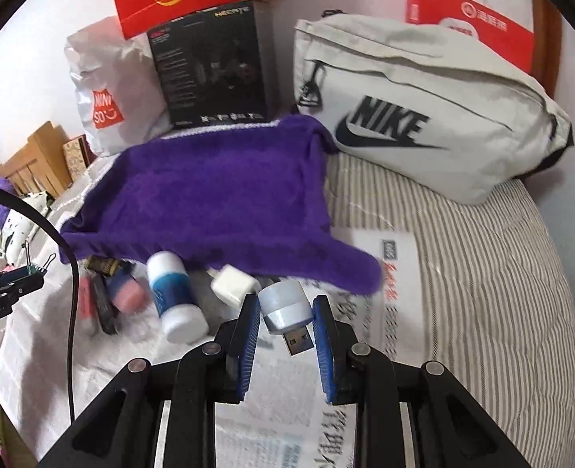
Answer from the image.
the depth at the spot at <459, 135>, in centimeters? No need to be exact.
20
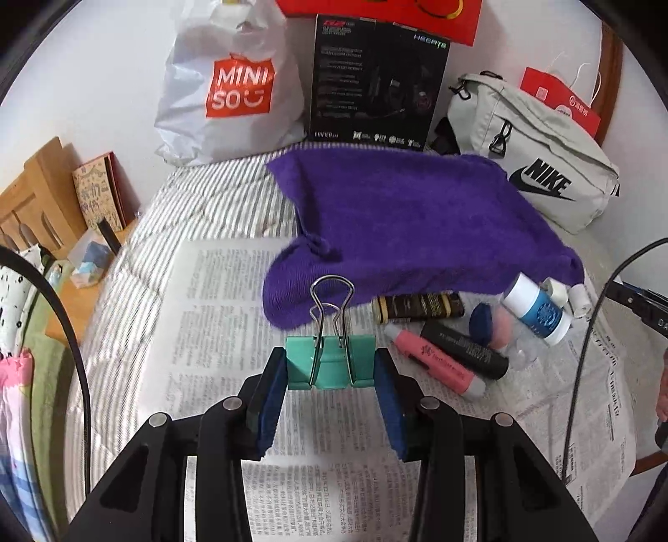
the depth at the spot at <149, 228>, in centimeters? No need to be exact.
23
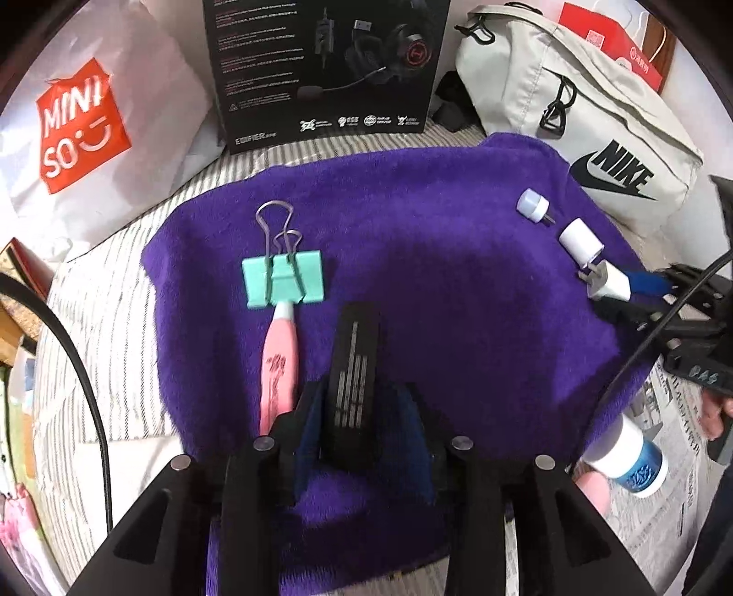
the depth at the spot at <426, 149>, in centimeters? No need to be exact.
18
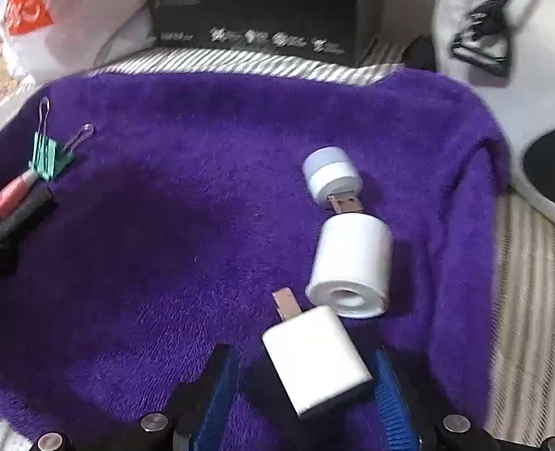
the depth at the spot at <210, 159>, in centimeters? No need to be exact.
20
